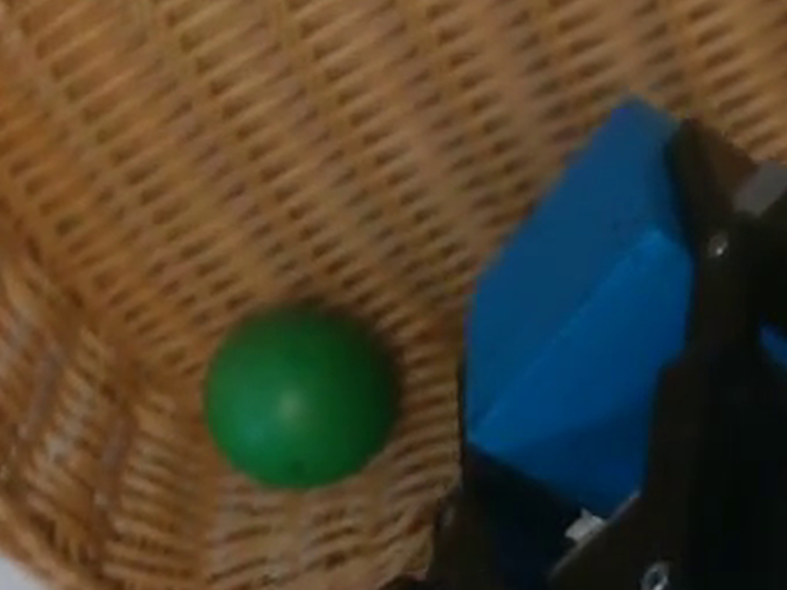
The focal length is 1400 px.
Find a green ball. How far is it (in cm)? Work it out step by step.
Location: (302, 385)
Endpoints: (204, 396), (396, 396)
Span in the image = 396 - 204 = 192 px
Physical span ≈ 4.4 cm
Distance = focal length · physical span / span in the image = 1400 · 4.4 / 192 = 32.1 cm
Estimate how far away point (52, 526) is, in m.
0.342
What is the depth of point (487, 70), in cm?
30.4
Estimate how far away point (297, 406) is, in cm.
31.5
